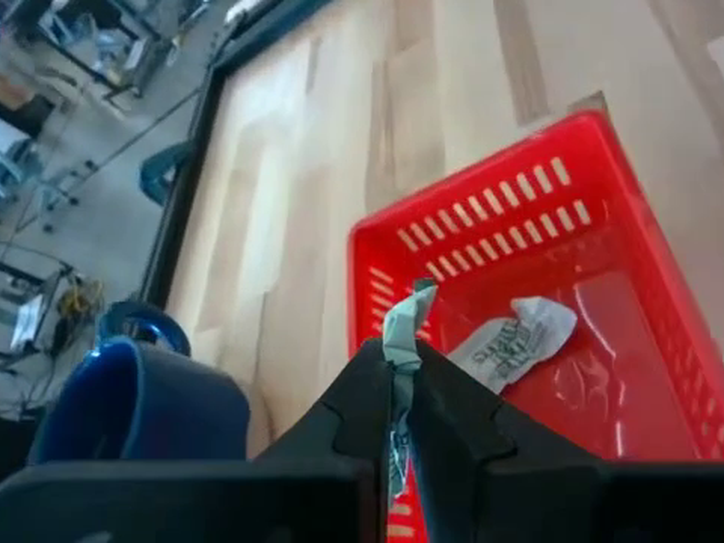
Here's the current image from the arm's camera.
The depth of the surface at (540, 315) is 19.3 cm.
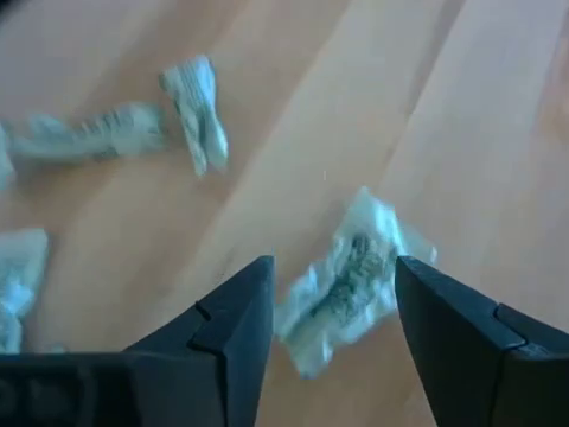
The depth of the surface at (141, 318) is 12.5 cm.
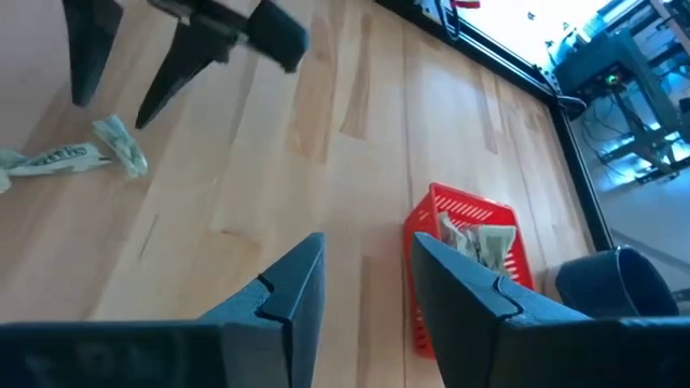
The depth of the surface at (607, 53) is 285.6 cm.
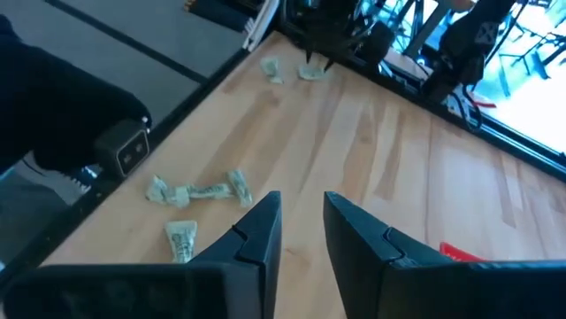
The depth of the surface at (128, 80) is 145.8 cm.
